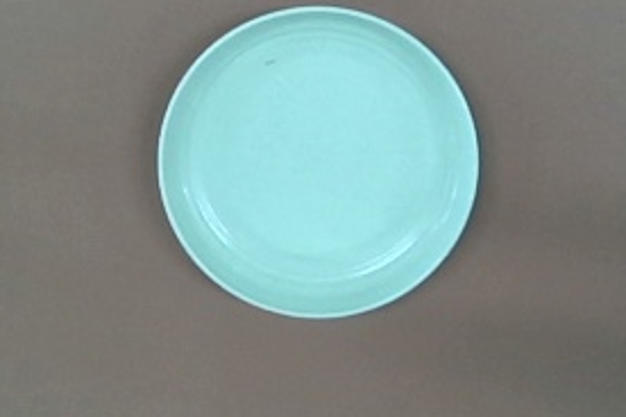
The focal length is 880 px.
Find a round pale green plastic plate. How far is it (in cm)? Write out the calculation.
Pixel: (316, 146)
Opposite edges: (159, 162), (477, 162)
Span in the image = 477 - 159 = 318 px
Physical span ≈ 19.7 cm
Depth = focal length * physical span / span in the image = 880 * 19.7 / 318 = 54.5 cm
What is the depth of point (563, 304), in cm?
58.3
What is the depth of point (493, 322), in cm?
58.8
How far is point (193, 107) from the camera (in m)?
0.548
